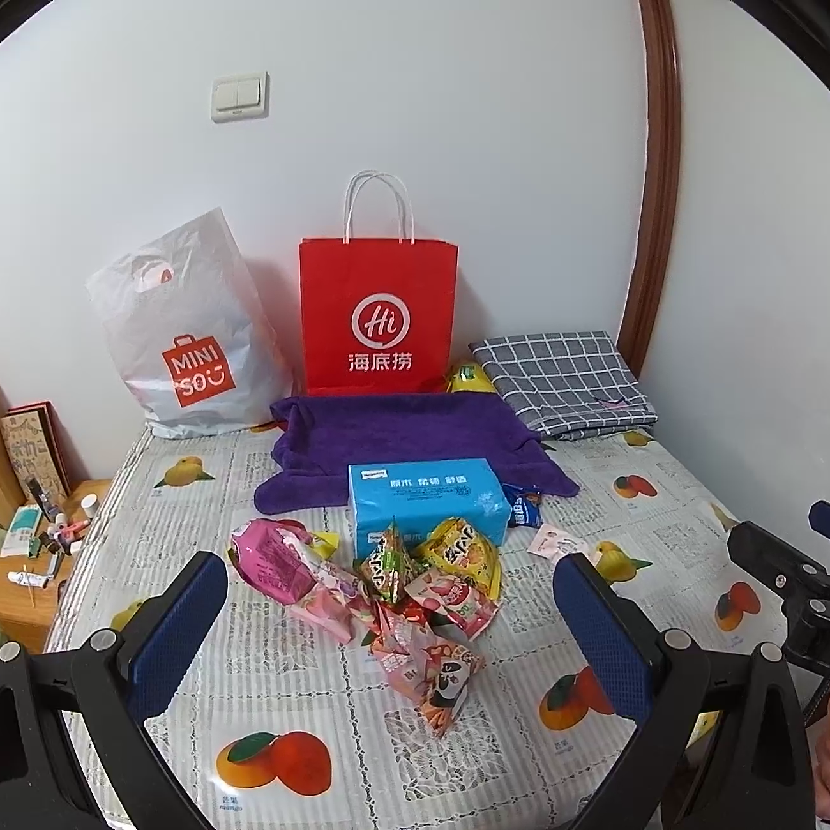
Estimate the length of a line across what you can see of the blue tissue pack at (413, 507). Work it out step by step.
Actual span: about 14.9 cm
Opposite edges: (352, 513), (505, 498)
Span in pixels = sqrt((505 - 352)^2 + (513 - 498)^2) = 154 px
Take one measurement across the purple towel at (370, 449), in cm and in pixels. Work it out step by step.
Actual span: about 35.4 cm
Opposite edges: (272, 456), (538, 439)
Span in pixels = sqrt((538 - 272)^2 + (456 - 439)^2) = 267 px
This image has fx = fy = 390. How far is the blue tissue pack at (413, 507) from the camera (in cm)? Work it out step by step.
Depth = focal length * actual span / span in pixels = 390 * 14.9 / 154 = 37.7 cm
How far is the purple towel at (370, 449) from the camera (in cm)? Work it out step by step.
Depth = focal length * actual span / span in pixels = 390 * 35.4 / 267 = 51.7 cm
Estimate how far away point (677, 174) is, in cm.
49.9
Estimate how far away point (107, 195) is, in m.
0.412
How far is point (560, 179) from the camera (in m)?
0.553
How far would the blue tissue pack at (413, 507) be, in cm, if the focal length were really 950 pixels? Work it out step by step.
Depth = focal length * actual span / span in pixels = 950 * 14.9 / 154 = 91.9 cm
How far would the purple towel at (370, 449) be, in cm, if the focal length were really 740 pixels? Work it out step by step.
Depth = focal length * actual span / span in pixels = 740 * 35.4 / 267 = 98.1 cm
